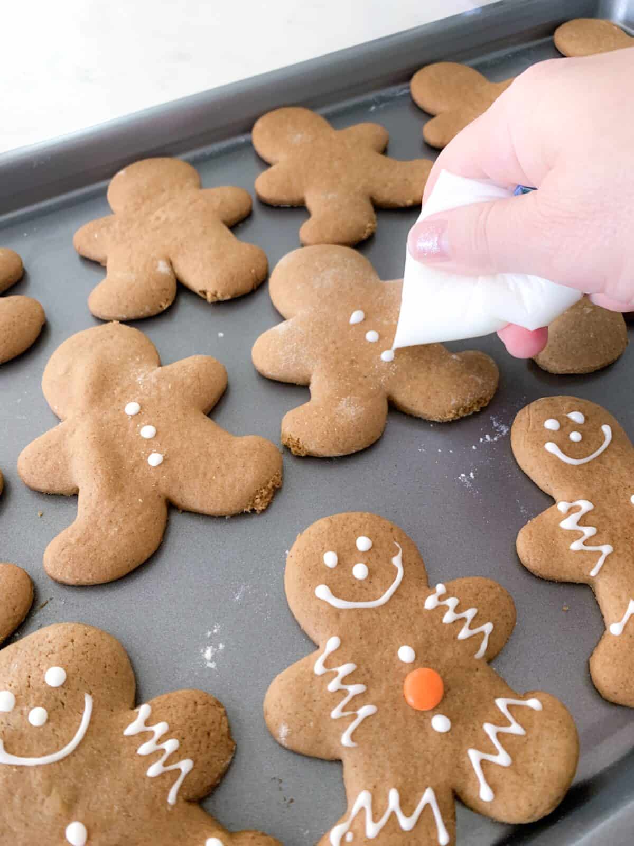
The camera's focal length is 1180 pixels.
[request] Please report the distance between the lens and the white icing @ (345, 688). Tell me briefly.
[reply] Estimated at 33.9 cm.
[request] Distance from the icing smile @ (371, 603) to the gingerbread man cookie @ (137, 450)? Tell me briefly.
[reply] Looks like 9.3 cm.
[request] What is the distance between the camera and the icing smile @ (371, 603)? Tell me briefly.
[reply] It's roughly 35.2 cm from the lens.
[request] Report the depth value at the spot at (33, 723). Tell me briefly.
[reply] The camera is 33.2 cm from the spot at (33, 723).
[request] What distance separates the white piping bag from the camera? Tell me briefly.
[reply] The white piping bag sits about 36.7 cm away.
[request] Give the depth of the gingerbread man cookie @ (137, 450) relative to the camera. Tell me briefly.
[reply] The gingerbread man cookie @ (137, 450) sits about 38.4 cm away.
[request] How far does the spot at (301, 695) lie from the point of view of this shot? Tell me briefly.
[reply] 33.9 cm from the camera.
